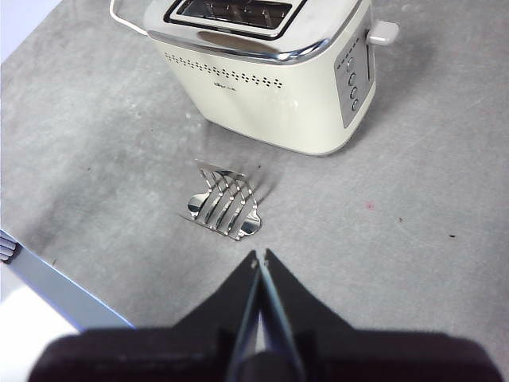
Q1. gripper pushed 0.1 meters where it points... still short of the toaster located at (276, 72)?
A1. Yep

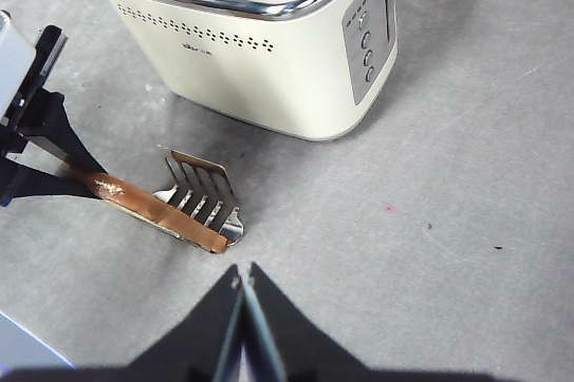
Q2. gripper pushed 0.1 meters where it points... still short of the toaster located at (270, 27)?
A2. Yep

